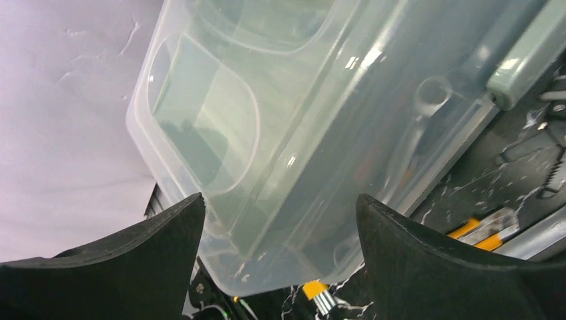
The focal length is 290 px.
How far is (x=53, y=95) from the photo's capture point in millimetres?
412

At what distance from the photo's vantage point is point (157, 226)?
0.320ft

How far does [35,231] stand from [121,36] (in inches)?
15.15

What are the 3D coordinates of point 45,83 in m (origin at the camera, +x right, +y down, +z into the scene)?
(-0.332, -0.111, 0.398)

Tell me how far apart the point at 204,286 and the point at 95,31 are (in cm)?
41.5

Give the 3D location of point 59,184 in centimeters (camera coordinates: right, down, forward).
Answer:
(-38.6, 3.7, 49.2)

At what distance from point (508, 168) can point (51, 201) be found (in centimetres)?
65.1

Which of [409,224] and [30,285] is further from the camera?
[409,224]

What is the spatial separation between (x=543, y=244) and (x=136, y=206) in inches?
25.94

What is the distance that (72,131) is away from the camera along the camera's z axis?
18.00 inches

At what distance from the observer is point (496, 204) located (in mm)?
243

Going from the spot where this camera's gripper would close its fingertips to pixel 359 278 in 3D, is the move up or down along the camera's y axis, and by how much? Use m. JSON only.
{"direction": "down", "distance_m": 0.111}

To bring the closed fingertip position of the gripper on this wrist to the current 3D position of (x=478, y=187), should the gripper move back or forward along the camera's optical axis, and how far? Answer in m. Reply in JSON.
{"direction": "forward", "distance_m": 0.105}

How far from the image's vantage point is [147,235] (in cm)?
8.9

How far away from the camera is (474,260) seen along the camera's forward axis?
0.067 m

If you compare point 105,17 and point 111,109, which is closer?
point 105,17

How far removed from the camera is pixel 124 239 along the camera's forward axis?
86 mm

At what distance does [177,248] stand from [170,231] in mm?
10

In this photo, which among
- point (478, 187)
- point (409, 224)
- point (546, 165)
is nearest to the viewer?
point (409, 224)

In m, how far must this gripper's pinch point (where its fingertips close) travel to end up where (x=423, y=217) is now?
0.201

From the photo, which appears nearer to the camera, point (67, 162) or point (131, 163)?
point (67, 162)

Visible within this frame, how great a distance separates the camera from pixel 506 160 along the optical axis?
241mm

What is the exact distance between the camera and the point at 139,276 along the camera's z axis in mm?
80

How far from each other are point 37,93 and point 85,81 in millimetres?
61

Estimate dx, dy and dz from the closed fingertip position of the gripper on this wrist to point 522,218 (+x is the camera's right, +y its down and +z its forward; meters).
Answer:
(0.199, 0.027, 0.079)

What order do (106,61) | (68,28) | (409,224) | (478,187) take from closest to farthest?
(409,224) → (478,187) → (68,28) → (106,61)

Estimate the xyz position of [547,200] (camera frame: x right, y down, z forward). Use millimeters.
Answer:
(204, 29, 221)
